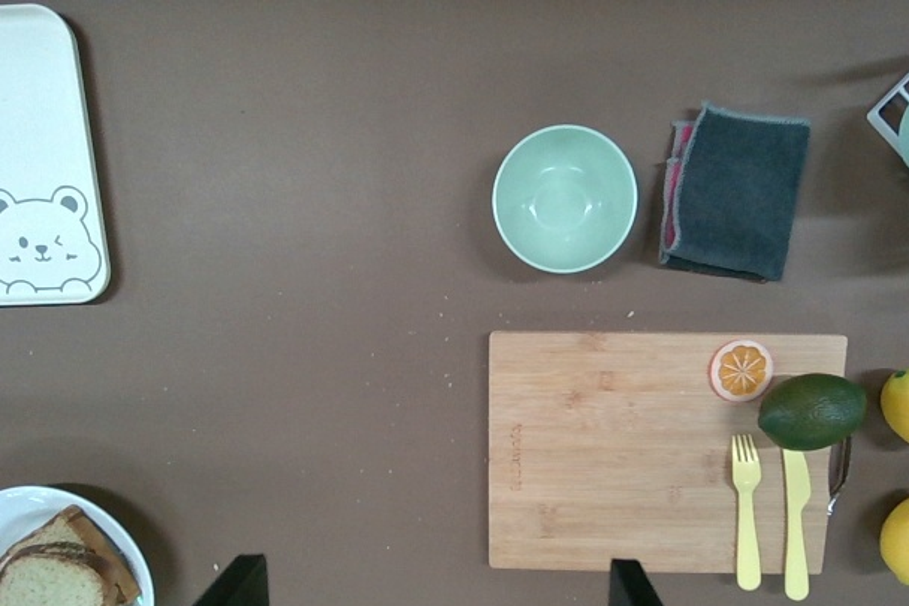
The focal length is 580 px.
1. Give the up/down error between the gripper's forward axis and the green bowl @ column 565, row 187, measured in the wrist camera view. Report lengths in cm.
17 up
2. Robot, how far forward along the tool axis is the green bowl from your fingertips? Report lengths in cm. Leave out the unit.
37
3. From the wrist camera view, how far is the orange slice from the fingertips? Report lengths in cm. Leave out the unit.
45
4. Relative to my fingertips, how far to the side is the avocado? Report lengths in cm.
29 to the right
5. L/R offset to the cutting board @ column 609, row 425 from the tips? Report lengths in cm.
13 to the right
6. Sideways adjustment for the green bowl? Report lengths in cm.
9 to the right
